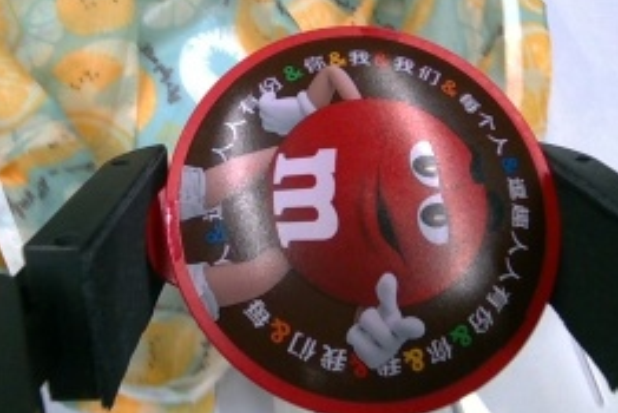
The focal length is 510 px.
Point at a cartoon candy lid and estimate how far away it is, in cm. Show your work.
Position in the image: (362, 215)
Opposite edges: (168, 223), (557, 223)
Span in pixels = 557 - 168 = 389 px
Real span ≈ 6.2 cm
Depth = focal length × real span / span in pixels = 510 × 6.2 / 389 = 8.1 cm
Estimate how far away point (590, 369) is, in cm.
22.2
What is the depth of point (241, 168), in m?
0.083
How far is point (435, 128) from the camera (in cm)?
8.5
